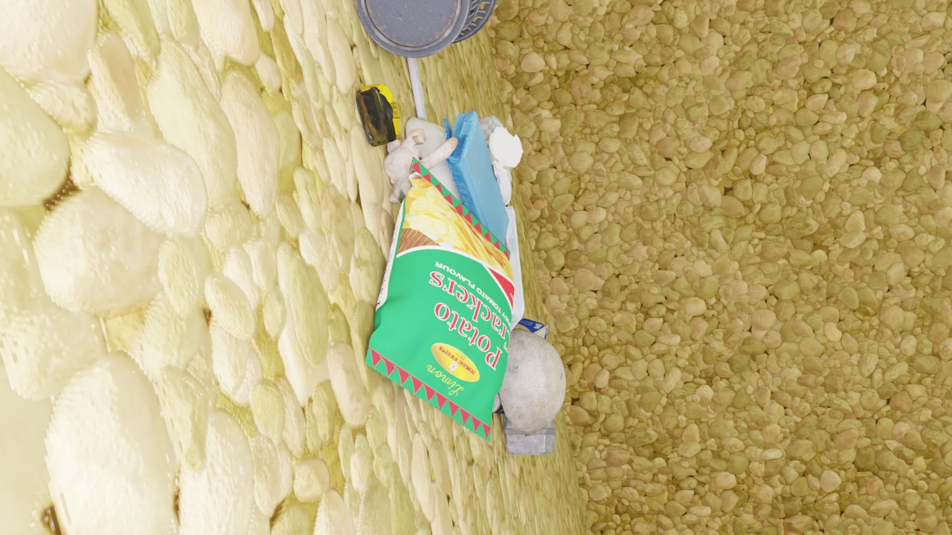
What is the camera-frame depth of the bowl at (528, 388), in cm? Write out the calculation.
Edges: (541, 337), (523, 433)
Real span parallel to the image plane ≈ 16.3 cm
Span in pixels = sqrt((541 - 523)^2 + (433 - 337)^2) = 98 px
Focal length ≈ 680 px
Depth = focal length * real span / span in pixels = 680 * 16.3 / 98 = 113.1 cm
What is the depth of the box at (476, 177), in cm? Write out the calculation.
Edges: (461, 113), (504, 244)
Real span parallel to the image plane ≈ 19.8 cm
Span in pixels = sqrt((504 - 461)^2 + (244 - 113)^2) = 138 px
Depth = focal length * real span / span in pixels = 680 * 19.8 / 138 = 97.6 cm
